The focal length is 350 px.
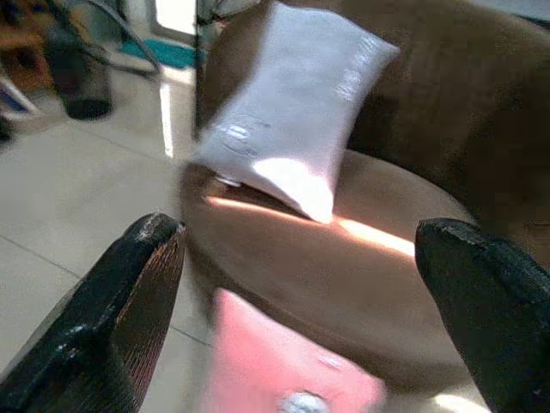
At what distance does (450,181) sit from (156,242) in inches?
33.87

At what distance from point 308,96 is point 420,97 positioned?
0.339 m

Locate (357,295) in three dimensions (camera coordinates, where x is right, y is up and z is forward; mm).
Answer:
(129, -144, 541)

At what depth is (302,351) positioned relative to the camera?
19.95 inches

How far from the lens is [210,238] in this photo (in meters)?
0.613

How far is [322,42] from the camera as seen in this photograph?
2.124ft

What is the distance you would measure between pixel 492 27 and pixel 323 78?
1.473 feet

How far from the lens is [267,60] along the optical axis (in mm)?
664

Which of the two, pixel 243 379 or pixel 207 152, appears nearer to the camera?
pixel 243 379

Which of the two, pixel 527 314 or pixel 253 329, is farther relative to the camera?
pixel 253 329

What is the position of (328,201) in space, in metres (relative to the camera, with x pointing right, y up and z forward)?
(0.096, 0.002, 0.620)

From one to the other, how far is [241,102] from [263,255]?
277mm

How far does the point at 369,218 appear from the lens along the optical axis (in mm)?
652

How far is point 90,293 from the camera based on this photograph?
62 mm

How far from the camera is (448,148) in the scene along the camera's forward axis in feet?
2.624

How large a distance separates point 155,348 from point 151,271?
0.023 meters

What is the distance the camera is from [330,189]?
2.051 ft

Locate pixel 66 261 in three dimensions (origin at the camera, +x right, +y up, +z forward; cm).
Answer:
(-56.8, -16.1, 94.8)

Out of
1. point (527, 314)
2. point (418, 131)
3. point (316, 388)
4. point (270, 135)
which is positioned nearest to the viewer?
point (527, 314)

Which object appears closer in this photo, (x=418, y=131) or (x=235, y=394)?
(x=235, y=394)

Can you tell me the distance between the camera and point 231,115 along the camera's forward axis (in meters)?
0.625

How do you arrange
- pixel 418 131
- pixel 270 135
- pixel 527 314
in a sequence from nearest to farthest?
pixel 527 314
pixel 270 135
pixel 418 131
